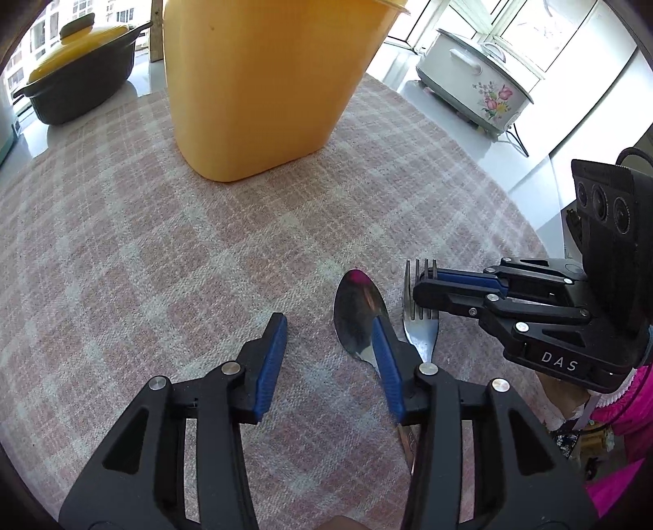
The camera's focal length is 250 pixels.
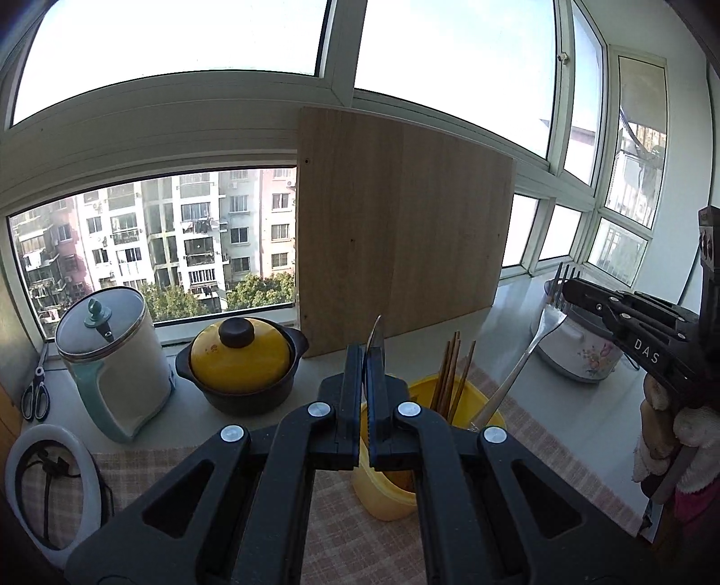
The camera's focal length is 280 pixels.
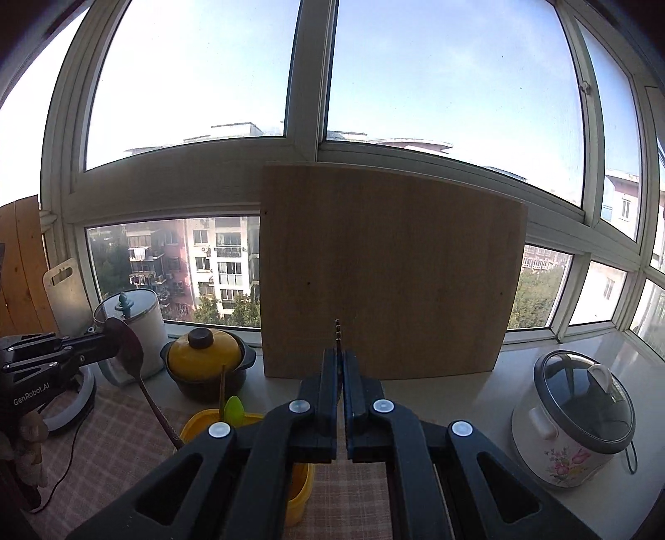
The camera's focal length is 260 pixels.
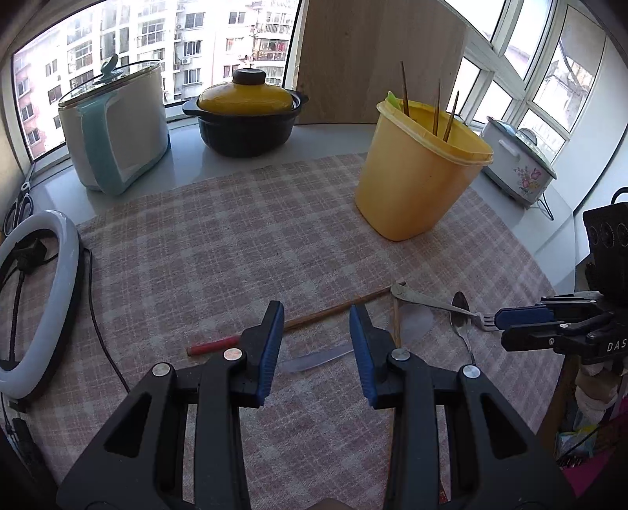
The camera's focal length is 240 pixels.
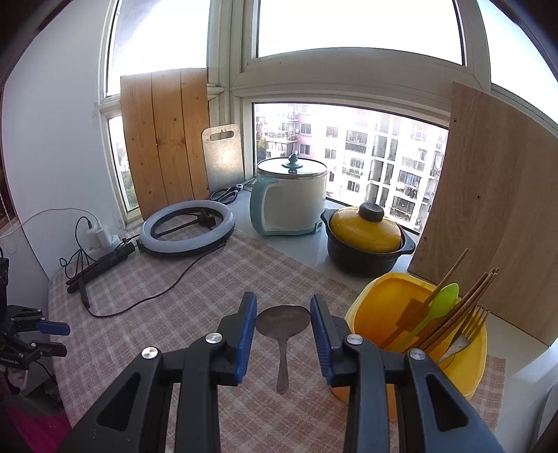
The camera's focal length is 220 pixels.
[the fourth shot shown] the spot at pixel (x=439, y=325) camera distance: 22.5 centimetres
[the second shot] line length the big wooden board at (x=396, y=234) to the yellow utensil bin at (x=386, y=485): 39.6 centimetres
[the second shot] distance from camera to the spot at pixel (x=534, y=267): 98.4 centimetres
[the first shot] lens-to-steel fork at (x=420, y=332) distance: 14.8 centimetres
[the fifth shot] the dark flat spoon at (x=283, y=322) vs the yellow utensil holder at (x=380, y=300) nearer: the dark flat spoon
